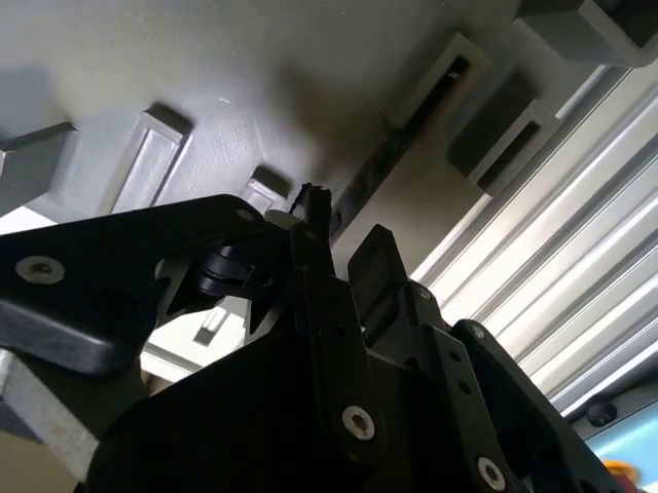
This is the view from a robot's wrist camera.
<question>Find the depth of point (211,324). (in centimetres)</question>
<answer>22.1 centimetres.</answer>
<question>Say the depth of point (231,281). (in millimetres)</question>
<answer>102 millimetres.</answer>
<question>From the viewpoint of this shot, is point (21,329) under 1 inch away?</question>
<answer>No.</answer>
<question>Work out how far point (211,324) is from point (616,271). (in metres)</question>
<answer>0.215 metres.</answer>
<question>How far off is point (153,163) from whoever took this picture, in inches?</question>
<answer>6.5 inches.</answer>
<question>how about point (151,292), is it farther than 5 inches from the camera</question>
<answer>No.</answer>
